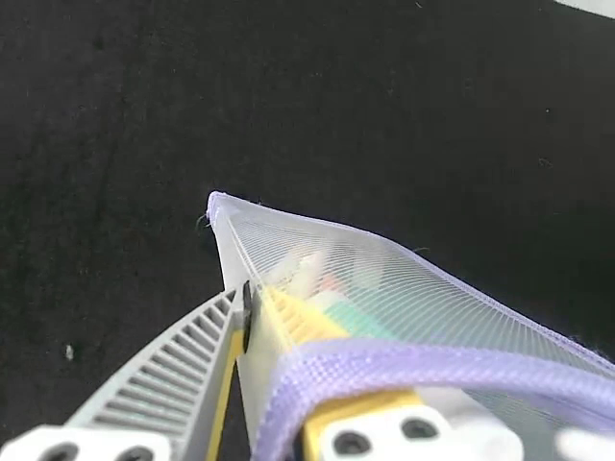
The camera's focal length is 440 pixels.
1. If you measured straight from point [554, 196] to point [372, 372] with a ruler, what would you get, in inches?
12.4 inches
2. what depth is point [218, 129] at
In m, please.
0.311 metres
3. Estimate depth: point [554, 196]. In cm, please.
34.1 centimetres
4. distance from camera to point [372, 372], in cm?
9.2 centimetres
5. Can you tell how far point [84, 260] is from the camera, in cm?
27.3 centimetres
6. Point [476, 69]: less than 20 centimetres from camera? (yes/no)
No
